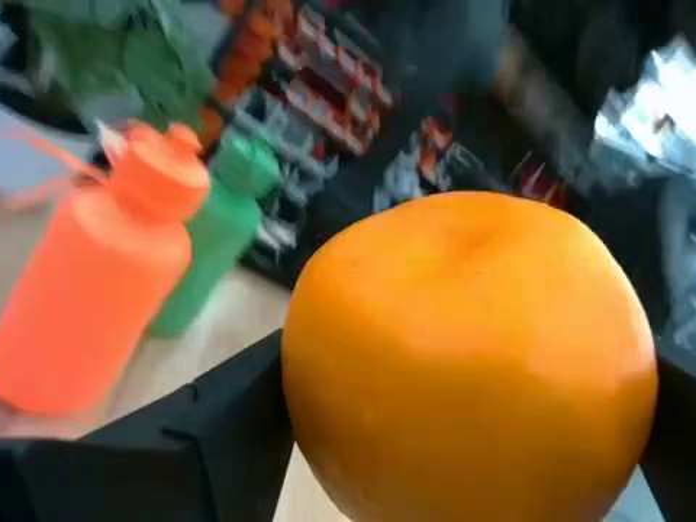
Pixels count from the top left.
Q1. Give me the fingertip distance to the fruit.
Options: 3.1in | 6.0in | 11.6in | 1.6in
A1. 1.6in

